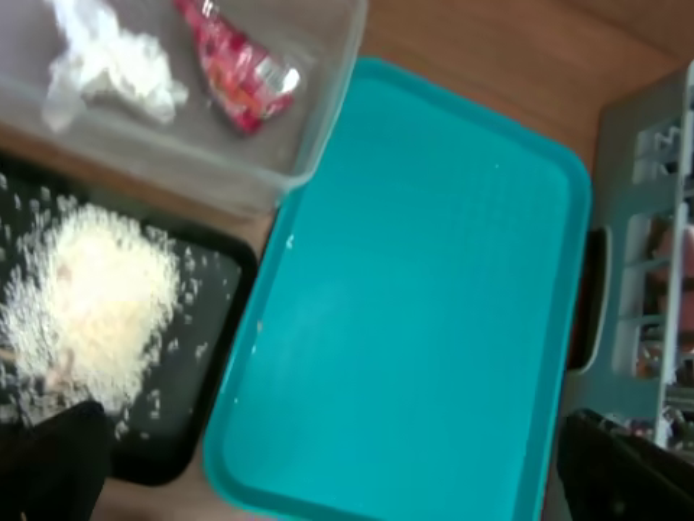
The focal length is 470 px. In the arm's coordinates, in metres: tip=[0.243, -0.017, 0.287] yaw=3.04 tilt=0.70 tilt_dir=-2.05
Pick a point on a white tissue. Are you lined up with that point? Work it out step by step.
White tissue: pixel (112, 62)
Going straight down, the gripper lands at: (225, 371)
Offset right in the picture ~ -0.099 m
Offset up in the picture ~ 0.229 m
Picture right, in the arm's axes = (cos(yaw), sin(yaw)) = (cos(3.04), sin(3.04)) = (-0.995, 0.101)
Picture up, in the arm's axes = (-sin(yaw), cos(yaw)) = (-0.101, -0.995)
Move = offset right * picture right + offset up * picture up = -0.099 * (-0.995, 0.101) + 0.229 * (-0.101, -0.995) = (0.075, -0.238) m
Goal = tip + move = (0.243, -0.017) + (0.075, -0.238) = (0.318, -0.255) m
Length of the move = sqrt(0.075**2 + (-0.238)**2) = 0.250 m
Lined up (within 0.02 m)? 0.250 >= 0.02, so no
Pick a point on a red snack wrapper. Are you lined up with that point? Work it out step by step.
Red snack wrapper: pixel (253, 81)
Going straight down, the gripper lands at: (225, 371)
Offset right in the picture ~ 0.010 m
Offset up in the picture ~ 0.244 m
Picture right, in the arm's axes = (cos(yaw), sin(yaw)) = (cos(3.04), sin(3.04)) = (-0.995, 0.101)
Picture up, in the arm's axes = (-sin(yaw), cos(yaw)) = (-0.101, -0.995)
Move = offset right * picture right + offset up * picture up = 0.010 * (-0.995, 0.101) + 0.244 * (-0.101, -0.995) = (-0.035, -0.242) m
Goal = tip + move = (0.243, -0.017) + (-0.035, -0.242) = (0.208, -0.259) m
Length of the move = sqrt((-0.035)**2 + (-0.242)**2) = 0.245 m
Lined up (within 0.02 m)? 0.245 >= 0.02, so no
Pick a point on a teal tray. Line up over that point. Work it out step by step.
Teal tray: pixel (385, 410)
Going straight down, the gripper lands at: (225, 371)
Offset right in the picture ~ 0.138 m
Offset up in the picture ~ -0.034 m
Picture right, in the arm's axes = (cos(yaw), sin(yaw)) = (cos(3.04), sin(3.04)) = (-0.995, 0.101)
Picture up, in the arm's axes = (-sin(yaw), cos(yaw)) = (-0.101, -0.995)
Move = offset right * picture right + offset up * picture up = 0.138 * (-0.995, 0.101) + (-0.034) * (-0.101, -0.995) = (-0.134, 0.048) m
Goal = tip + move = (0.243, -0.017) + (-0.134, 0.048) = (0.109, 0.031) m
Length of the move = sqrt((-0.134)**2 + 0.048**2) = 0.142 m
Lined up already (within 0.02 m)? 0.142 >= 0.02, so no
